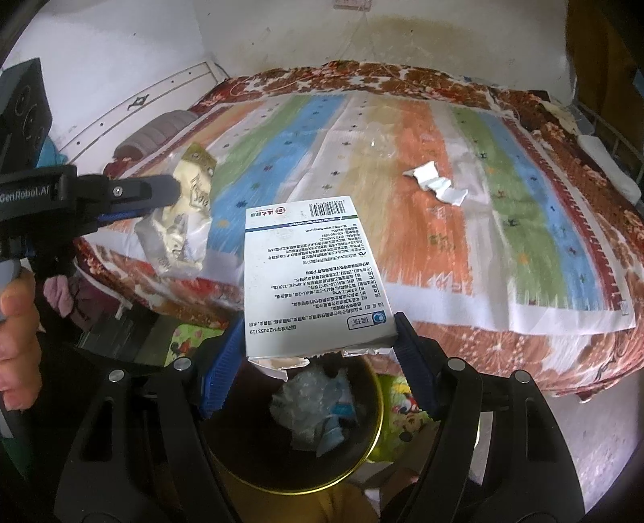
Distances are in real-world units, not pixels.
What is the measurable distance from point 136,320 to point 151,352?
0.15m

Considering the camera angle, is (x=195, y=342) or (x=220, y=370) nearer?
(x=220, y=370)

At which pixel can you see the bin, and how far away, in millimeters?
(374,427), 231 millimeters

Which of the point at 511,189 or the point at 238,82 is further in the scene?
the point at 238,82

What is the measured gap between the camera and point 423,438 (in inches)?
14.05

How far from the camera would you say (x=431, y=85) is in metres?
0.81

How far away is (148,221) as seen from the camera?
10.9cm

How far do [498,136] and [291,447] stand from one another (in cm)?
97.5

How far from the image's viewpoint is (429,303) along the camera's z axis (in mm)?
267

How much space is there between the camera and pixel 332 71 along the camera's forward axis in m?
1.01

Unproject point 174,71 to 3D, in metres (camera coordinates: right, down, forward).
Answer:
(-0.828, -1.048, 0.935)

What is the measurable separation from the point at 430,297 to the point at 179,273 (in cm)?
25.9

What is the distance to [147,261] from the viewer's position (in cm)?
39.4

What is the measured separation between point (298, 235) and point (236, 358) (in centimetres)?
7.4

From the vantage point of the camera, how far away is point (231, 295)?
1.125 feet

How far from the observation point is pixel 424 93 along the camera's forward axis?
0.79 metres

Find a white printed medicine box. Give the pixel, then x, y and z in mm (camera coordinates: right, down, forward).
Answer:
(313, 277), at (-3, 11, 121)

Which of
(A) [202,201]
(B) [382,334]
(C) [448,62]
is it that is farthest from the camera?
(C) [448,62]

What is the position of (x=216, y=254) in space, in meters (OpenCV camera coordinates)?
(-0.155, -0.001, 0.351)

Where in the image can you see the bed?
(584, 362)

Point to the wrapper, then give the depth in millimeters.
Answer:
(180, 225), 121 millimeters
